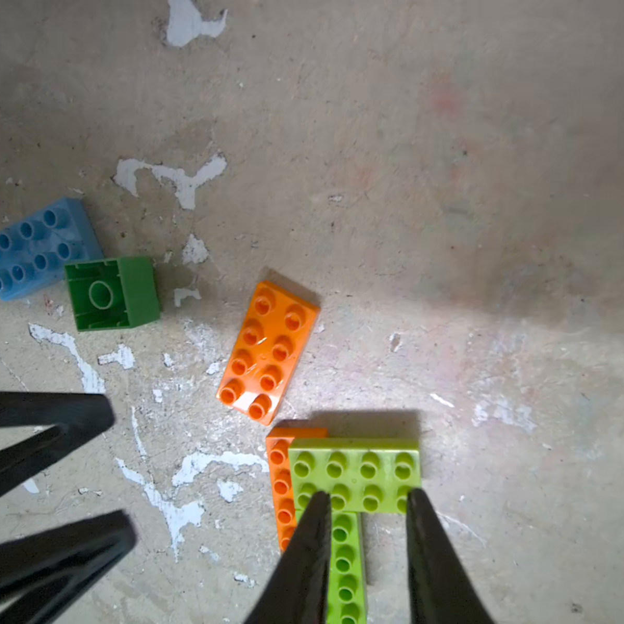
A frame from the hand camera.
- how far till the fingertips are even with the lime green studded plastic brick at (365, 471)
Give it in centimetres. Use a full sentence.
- In the gripper's forward direction, the gap from the tips to the lime green studded plastic brick at (365, 471) measures 5 cm.
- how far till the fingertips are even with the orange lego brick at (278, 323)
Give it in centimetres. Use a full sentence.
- In the gripper's forward direction, the gap from the tips to the orange lego brick at (278, 323) measures 9 cm.
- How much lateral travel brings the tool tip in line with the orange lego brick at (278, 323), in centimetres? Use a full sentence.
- To line the gripper up with the orange lego brick at (278, 323), it needs to move 4 cm left.
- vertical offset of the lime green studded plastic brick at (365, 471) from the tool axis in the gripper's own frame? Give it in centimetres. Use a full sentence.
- In the gripper's frame, the vertical correction needed to align with the lime green studded plastic brick at (365, 471) is 5 cm down.
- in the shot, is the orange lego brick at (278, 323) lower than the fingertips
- No.
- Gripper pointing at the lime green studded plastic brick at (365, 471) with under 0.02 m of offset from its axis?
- No.
